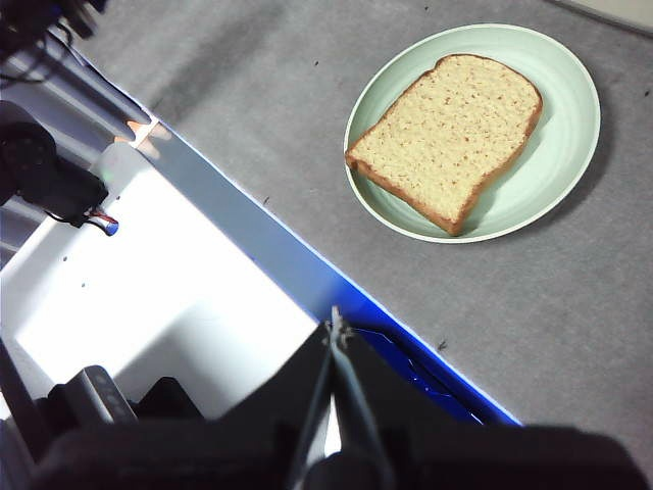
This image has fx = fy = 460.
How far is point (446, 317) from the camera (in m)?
0.352
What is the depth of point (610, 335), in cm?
30.8
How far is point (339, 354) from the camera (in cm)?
11.0
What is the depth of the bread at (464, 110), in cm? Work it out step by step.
Physical span: about 14.0 cm
Endpoints: (399, 197), (500, 63)
Apparent span = sqrt((500 - 399)^2 + (197 - 63)^2) = 168 px
Depth = focal length * physical span / apparent span = 460 * 14.0 / 168 = 38.3 cm
